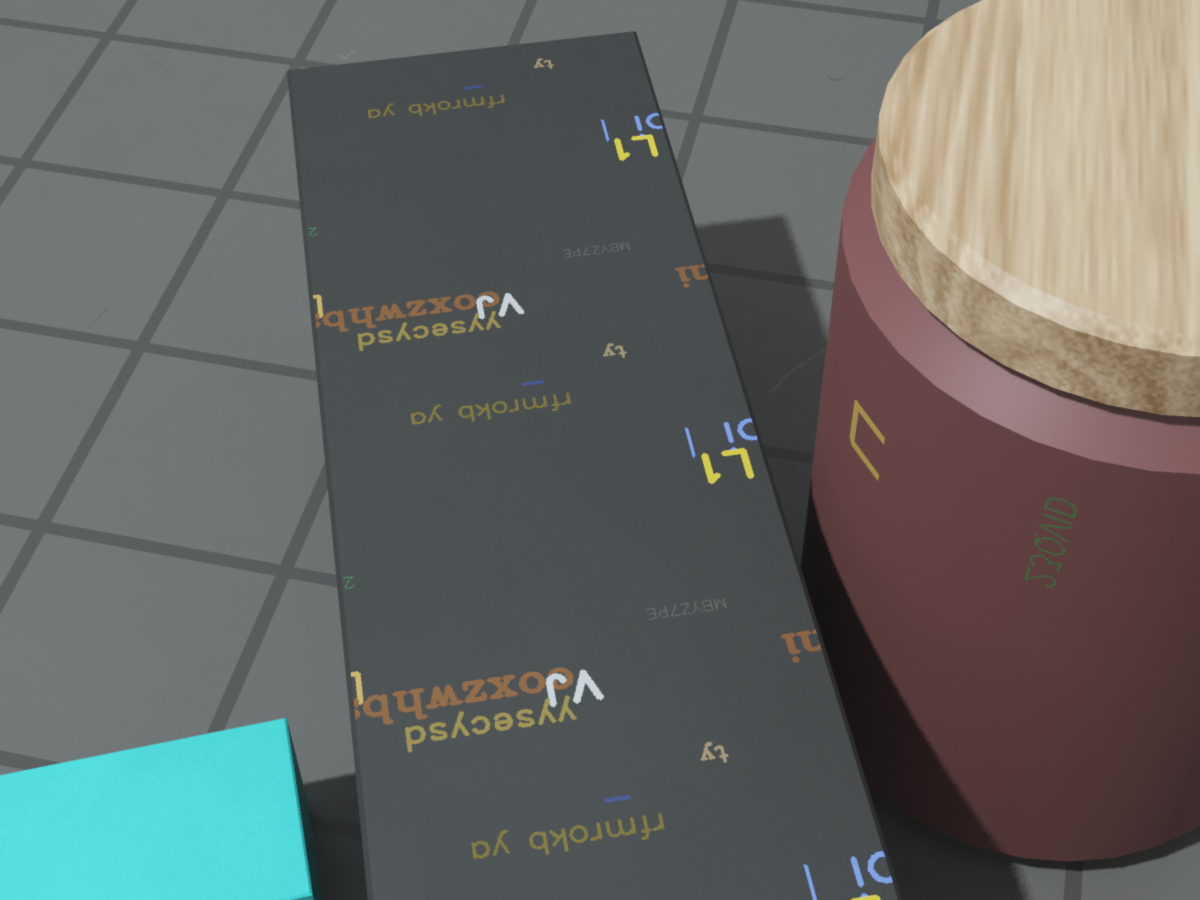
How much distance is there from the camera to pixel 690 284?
31.8 cm

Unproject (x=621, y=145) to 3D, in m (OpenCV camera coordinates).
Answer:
(0.004, -0.057, 0.343)

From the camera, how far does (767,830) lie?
0.248 m

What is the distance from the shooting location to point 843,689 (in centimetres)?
31.7

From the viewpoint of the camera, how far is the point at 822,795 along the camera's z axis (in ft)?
0.827

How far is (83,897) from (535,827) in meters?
0.086

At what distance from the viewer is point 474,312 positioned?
0.314m

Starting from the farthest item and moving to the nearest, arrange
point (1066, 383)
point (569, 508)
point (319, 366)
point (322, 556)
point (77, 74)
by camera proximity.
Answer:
point (77, 74) > point (322, 556) > point (319, 366) > point (569, 508) > point (1066, 383)

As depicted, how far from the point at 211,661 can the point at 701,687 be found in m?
0.126

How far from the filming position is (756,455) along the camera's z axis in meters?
0.292

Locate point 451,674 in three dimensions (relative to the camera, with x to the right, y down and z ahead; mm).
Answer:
(-21, 32, 266)

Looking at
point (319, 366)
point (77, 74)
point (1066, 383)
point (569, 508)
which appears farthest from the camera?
point (77, 74)

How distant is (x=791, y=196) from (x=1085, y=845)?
7.22 inches

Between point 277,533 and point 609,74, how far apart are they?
11.3cm

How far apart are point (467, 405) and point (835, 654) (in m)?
0.076

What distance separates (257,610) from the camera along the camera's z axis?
14.21 inches

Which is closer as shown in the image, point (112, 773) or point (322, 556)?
point (112, 773)

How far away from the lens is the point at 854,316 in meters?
0.266

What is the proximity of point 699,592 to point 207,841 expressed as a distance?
0.299ft

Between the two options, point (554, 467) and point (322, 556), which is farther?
point (322, 556)

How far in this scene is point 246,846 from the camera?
0.971 ft

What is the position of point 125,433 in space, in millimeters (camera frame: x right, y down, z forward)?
(-101, -4, 392)
